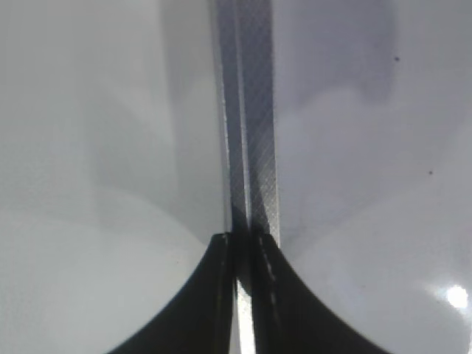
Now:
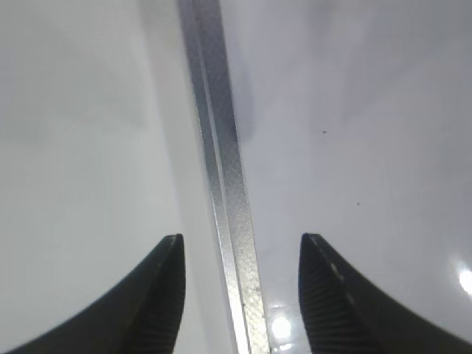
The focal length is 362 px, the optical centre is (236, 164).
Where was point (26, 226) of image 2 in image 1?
out of view
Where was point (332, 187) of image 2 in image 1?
[401, 139]
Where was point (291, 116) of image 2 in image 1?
[356, 21]
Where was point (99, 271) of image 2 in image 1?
[47, 234]
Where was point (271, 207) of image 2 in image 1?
[310, 161]
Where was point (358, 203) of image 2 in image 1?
[434, 167]
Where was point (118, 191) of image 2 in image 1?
[83, 113]
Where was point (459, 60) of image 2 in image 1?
out of view
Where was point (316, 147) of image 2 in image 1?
[387, 75]
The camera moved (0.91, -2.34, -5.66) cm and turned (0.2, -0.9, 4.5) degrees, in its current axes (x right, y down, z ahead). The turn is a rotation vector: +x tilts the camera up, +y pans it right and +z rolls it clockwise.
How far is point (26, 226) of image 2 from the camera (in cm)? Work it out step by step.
Same point in image 1: out of view, so can't triangulate
Estimated depth: about 16.4 cm
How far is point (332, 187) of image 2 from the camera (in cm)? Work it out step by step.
Same point in image 1: (401, 139)
Lens distortion: small
With the camera's turn undone = (401, 139) rotated by (-0.2, 0.9, -4.5) degrees = (405, 127)
Parallax in x = 405 - 332 = 73 px
Pixels from centre = 405 - 236 = 169 px
Depth = (focal length * move right - pixels from centre * move ahead) / parallax = (362 * 0.91 - 169 * (-5.66)) / 73 = (329.42 - (-956.54)) / 73 = 1285.96 / 73 = 17.6 cm
